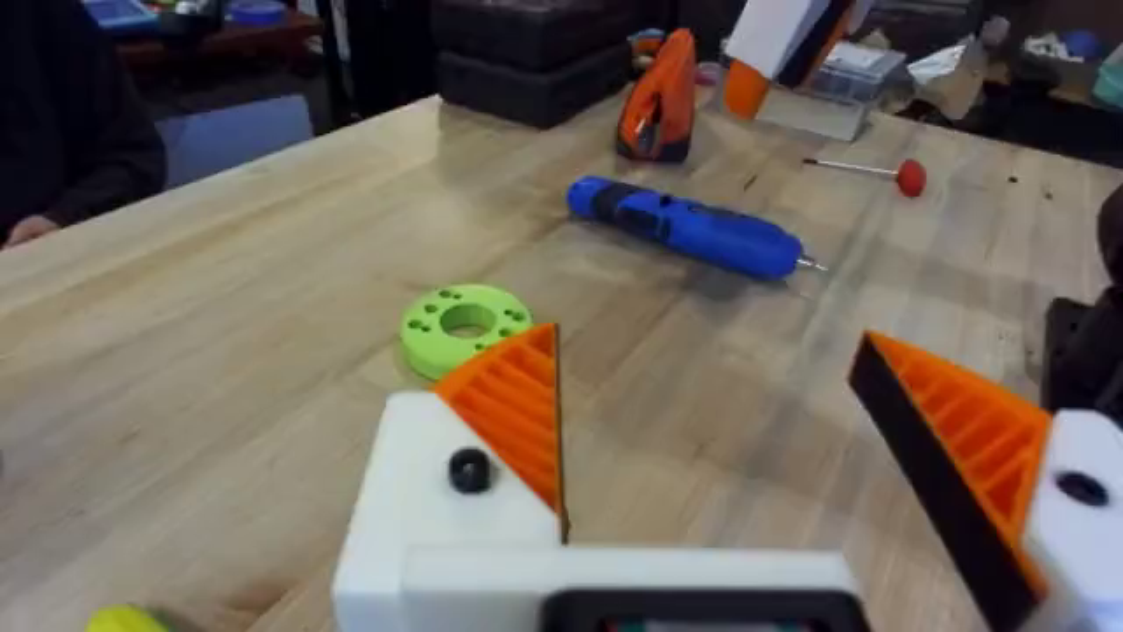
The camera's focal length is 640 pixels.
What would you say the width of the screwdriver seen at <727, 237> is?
0.041 meters

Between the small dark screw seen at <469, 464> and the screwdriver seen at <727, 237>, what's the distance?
0.418 meters

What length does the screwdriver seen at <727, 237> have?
0.231 meters

